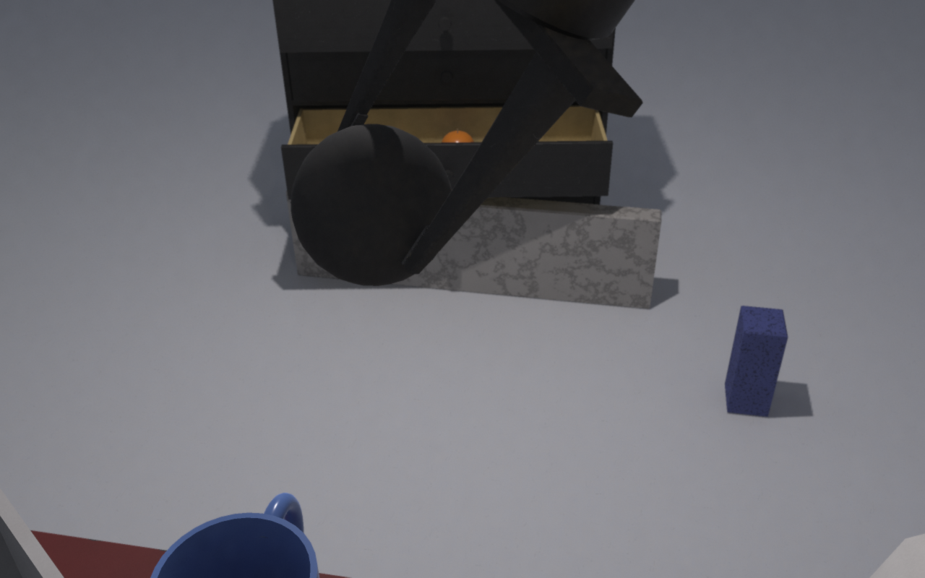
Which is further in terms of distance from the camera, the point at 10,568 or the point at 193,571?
the point at 193,571

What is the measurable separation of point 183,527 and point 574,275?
103.5 centimetres

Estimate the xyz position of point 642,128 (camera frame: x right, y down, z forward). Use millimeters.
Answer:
(600, -535, 2972)

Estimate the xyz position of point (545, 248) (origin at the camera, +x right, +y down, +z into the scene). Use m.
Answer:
(0.195, -0.095, 2.104)

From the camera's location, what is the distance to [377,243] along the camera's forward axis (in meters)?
0.29

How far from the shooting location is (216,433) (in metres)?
1.83

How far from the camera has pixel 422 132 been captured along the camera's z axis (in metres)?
2.16

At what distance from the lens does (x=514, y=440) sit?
179.9 centimetres

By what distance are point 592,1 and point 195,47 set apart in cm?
369.9

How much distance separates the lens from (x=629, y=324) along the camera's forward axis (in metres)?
2.10

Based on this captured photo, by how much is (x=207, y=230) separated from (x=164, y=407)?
0.72 meters

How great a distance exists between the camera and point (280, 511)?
0.43 m

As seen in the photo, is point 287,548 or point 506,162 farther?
point 287,548

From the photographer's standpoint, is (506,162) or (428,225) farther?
(428,225)

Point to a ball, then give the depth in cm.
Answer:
[366, 201], 28.7 cm

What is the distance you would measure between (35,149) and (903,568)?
3.09 meters

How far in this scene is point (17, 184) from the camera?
2705mm

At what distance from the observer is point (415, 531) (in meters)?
1.61
